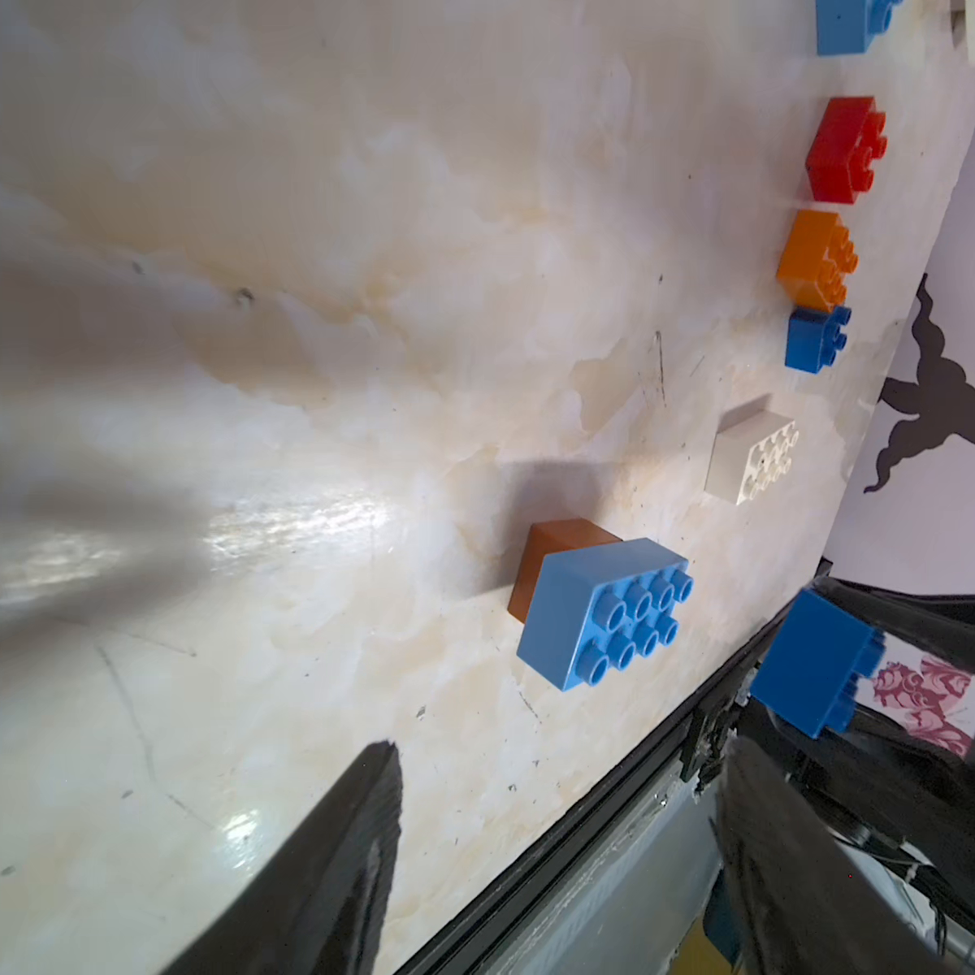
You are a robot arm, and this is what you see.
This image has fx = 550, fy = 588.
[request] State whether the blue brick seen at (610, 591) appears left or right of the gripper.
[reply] Right
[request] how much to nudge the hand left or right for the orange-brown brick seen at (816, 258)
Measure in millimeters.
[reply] 126 mm to the right
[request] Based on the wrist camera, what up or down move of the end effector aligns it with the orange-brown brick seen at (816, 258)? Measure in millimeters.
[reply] 54 mm up
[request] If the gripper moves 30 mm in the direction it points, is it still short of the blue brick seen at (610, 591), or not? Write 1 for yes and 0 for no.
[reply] 1
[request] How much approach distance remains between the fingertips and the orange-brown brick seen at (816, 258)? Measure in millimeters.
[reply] 212 mm
